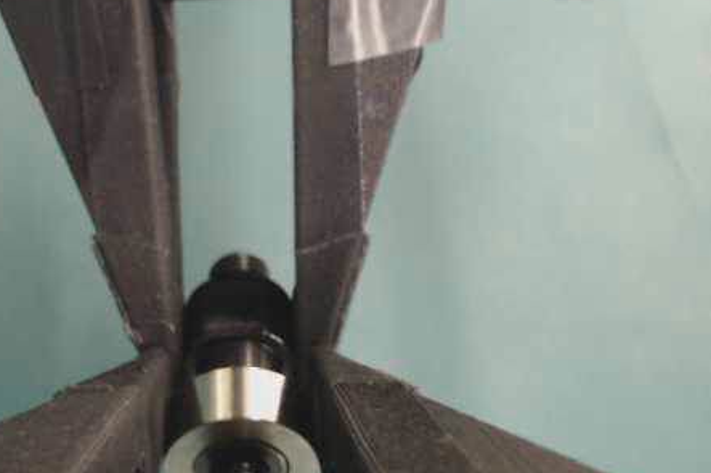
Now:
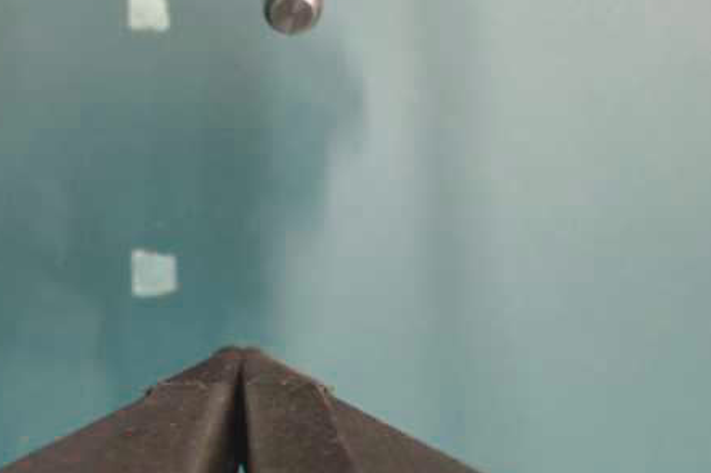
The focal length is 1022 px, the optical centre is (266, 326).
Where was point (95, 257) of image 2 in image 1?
out of view
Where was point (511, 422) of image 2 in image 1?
out of view
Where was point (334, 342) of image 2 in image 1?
out of view
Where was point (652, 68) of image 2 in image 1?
out of view
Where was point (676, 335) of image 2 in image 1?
out of view
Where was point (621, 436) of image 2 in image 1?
out of view
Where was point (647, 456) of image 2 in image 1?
out of view
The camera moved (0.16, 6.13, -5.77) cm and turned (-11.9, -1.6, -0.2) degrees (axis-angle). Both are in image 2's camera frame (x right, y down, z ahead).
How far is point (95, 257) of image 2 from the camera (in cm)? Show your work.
Same point in image 1: out of view, so can't triangulate
Depth by eye ≈ 24.6 cm
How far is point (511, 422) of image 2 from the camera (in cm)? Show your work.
Same point in image 1: out of view, so can't triangulate
Depth by eye ≈ 23.8 cm
